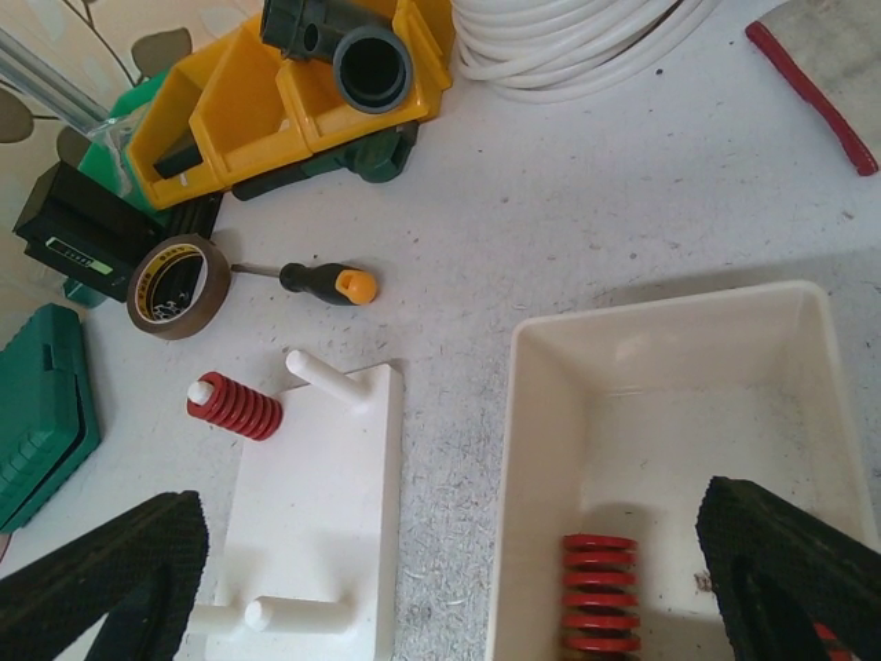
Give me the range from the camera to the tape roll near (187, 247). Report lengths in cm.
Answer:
49.4 cm
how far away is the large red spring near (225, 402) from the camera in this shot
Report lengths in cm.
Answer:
32.0 cm
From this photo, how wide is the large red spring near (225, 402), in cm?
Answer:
2.8 cm
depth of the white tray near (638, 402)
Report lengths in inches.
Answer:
10.0 in
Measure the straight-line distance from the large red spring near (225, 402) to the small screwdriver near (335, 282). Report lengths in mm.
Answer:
106 mm
